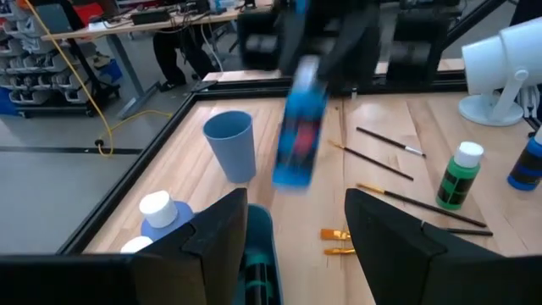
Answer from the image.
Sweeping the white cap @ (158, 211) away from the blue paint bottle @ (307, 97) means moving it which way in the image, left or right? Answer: left
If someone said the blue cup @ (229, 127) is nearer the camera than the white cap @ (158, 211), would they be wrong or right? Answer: wrong
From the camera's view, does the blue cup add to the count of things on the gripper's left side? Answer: yes
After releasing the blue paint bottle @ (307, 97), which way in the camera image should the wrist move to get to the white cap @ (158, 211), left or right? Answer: left
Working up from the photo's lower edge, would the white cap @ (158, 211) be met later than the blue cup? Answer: no
